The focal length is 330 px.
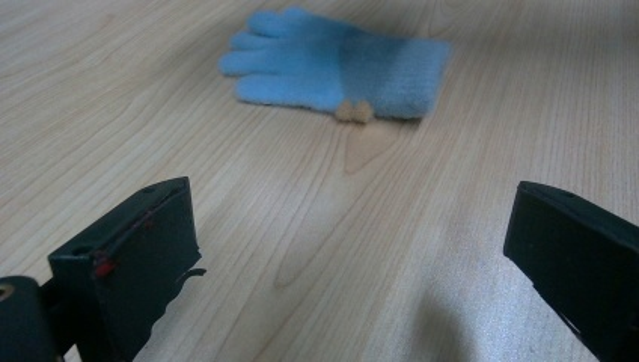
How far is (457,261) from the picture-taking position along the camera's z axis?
4.82 inches

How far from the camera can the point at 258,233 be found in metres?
0.132

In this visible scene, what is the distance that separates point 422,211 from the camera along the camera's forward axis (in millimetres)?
136

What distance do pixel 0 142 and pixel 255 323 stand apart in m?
0.167

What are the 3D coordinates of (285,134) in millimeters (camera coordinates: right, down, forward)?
(-17, -23, 165)

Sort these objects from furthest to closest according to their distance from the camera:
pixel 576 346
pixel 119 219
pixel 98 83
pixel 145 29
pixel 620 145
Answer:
pixel 145 29, pixel 98 83, pixel 620 145, pixel 576 346, pixel 119 219

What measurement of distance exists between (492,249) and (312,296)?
0.232 feet

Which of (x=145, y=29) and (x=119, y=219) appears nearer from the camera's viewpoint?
(x=119, y=219)

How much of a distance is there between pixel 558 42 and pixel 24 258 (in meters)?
0.306

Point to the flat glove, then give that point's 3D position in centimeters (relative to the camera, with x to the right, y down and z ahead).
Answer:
(336, 64), at (0.9, -6.3, 17.7)

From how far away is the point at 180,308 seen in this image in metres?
0.115

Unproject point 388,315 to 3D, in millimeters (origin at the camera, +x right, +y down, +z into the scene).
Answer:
(23, 46, 112)

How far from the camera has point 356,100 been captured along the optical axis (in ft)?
0.542

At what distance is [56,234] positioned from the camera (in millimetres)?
134

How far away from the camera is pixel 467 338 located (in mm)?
107

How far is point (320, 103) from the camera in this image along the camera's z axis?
0.169 metres

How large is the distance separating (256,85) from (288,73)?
0.019 metres

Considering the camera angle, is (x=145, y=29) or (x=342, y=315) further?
(x=145, y=29)
